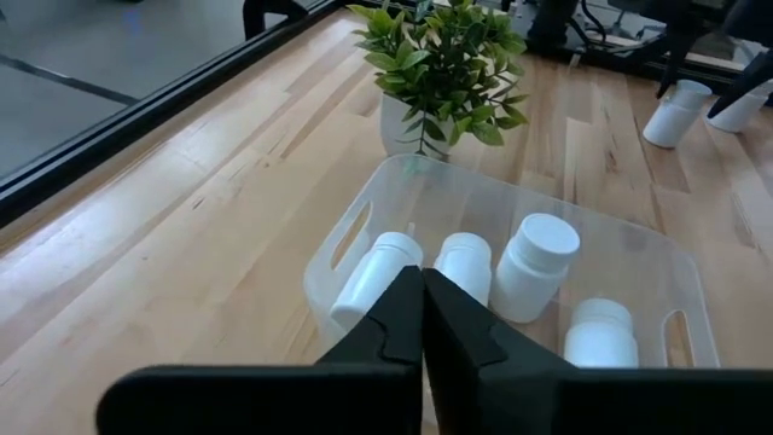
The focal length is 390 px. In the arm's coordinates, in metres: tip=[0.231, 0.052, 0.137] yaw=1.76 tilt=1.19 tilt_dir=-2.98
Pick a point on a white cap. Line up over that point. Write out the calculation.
White cap: pixel (546, 241)
Going straight down, the gripper lands: below the picture
Error right in the picture ≈ 0.093 m
Error up in the picture ≈ 0.101 m
Picture right, in the arm's axes = (cos(yaw), sin(yaw)) = (cos(1.76), sin(1.76)) = (-0.188, 0.982)
Picture up, in the arm's axes = (-sin(yaw), cos(yaw)) = (-0.982, -0.188)
Move = error right * picture right + error up * picture up = 0.093 * (-0.188, 0.982) + 0.101 * (-0.982, -0.188) = (-0.117, 0.072) m
New position = tip + move = (0.231, 0.052) + (-0.117, 0.072) = (0.114, 0.124) m
Length of the move = sqrt((-0.117)^2 + 0.072^2) = 0.137 m
Lined up already (within 0.02 m)? 0.137 >= 0.02, so no
